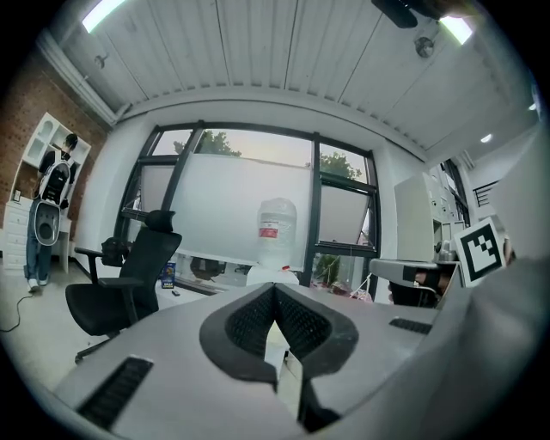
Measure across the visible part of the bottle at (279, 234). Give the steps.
Physical span ≈ 23.0 cm
Endpoints: (259, 234), (295, 234)
Span in the image = 295 − 259 = 36 px
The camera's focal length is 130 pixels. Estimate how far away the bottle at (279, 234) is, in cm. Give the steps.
Distance = focal length × physical span ÷ span in the image = 130 × 23.0 ÷ 36 = 83.1 cm
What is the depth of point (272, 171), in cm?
150.8
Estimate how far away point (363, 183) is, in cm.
149.7
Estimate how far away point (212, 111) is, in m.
1.390
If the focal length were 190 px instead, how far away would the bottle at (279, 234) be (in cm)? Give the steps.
Distance = focal length × physical span ÷ span in the image = 190 × 23.0 ÷ 36 = 121.4 cm
